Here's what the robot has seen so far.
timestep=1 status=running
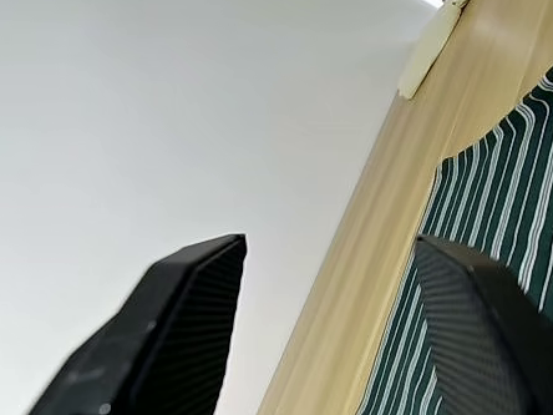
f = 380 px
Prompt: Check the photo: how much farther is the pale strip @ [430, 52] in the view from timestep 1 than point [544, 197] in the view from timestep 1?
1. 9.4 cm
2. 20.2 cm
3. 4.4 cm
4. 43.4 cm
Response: 4

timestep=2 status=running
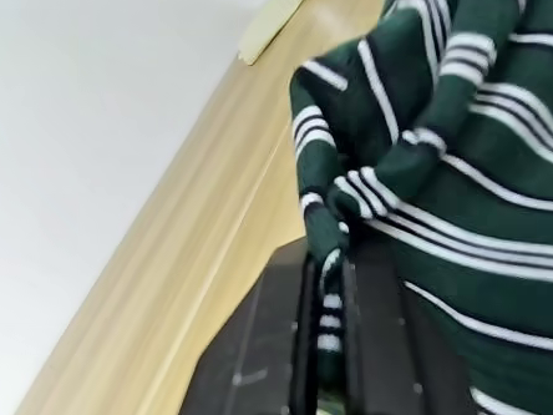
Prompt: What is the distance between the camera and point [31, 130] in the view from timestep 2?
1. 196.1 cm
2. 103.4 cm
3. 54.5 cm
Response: 3

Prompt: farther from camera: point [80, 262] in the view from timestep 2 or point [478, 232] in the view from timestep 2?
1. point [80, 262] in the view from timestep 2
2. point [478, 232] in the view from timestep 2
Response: 1

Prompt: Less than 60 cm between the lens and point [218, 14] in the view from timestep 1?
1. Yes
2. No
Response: 2

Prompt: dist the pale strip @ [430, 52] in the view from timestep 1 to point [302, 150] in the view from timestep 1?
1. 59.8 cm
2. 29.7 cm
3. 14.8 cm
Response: 2

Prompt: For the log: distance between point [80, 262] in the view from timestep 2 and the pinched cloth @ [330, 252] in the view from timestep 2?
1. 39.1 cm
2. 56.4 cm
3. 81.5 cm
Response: 2

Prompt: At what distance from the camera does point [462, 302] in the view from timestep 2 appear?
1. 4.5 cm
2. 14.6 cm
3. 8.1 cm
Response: 3

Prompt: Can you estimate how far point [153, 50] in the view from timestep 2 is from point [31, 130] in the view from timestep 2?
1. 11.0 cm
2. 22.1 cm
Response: 2

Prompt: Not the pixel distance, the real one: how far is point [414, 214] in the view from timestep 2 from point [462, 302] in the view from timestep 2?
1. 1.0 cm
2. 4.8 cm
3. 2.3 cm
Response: 3

